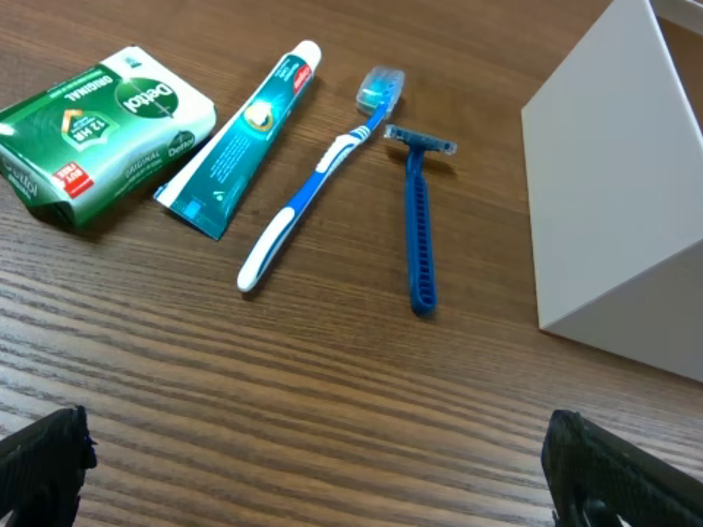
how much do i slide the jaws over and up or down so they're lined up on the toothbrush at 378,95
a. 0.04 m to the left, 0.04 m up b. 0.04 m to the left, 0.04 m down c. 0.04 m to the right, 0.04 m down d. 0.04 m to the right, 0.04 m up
d. 0.04 m to the right, 0.04 m up
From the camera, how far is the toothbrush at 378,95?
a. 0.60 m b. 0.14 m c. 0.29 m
c. 0.29 m
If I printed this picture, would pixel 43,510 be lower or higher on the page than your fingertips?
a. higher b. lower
b. lower
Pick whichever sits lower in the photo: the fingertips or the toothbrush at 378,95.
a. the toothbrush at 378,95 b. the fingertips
b. the fingertips
